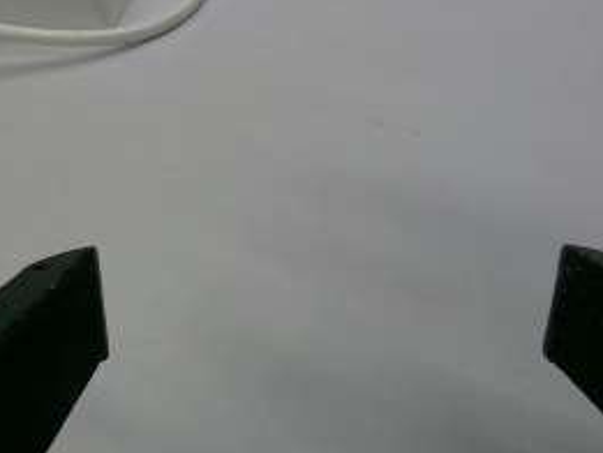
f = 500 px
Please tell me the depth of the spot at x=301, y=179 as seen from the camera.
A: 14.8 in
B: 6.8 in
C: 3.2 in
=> B
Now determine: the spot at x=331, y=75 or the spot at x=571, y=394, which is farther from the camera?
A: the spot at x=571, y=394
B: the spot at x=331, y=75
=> B
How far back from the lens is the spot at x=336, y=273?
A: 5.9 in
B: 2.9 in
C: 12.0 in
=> A
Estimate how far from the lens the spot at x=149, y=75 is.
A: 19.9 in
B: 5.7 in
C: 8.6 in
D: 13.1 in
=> C
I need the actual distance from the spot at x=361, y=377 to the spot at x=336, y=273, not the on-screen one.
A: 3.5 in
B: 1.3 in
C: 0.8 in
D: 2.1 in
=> B
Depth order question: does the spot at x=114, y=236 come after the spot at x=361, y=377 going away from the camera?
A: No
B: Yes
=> B
